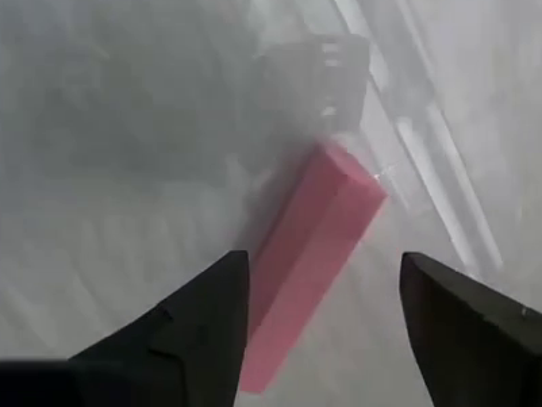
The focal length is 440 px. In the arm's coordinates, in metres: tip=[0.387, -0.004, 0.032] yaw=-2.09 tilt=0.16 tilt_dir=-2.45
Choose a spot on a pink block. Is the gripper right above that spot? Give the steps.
Pink block: at (329, 212)
Going straight down, the gripper lands at: (310, 246)
Gap right in the picture ~ 0.005 m
Gap up in the picture ~ 0.010 m
Picture right, in the arm's axes = (cos(yaw), sin(yaw)) = (cos(-2.09), sin(-2.09)) = (-0.496, -0.868)
Picture up, in the arm's axes = (-sin(yaw), cos(yaw)) = (0.868, -0.496)
Move = gap right * picture right + gap up * picture up = 0.005 * (-0.496, -0.868) + 0.010 * (0.868, -0.496) = (0.006, -0.009) m
Goal = tip + move = (0.387, -0.004) + (0.006, -0.009) = (0.393, -0.013) m
Distance to move = sqrt(0.006**2 + (-0.009)**2) = 0.011 m
Lined up (within 0.02 m)? 0.011 < 0.02, so yes
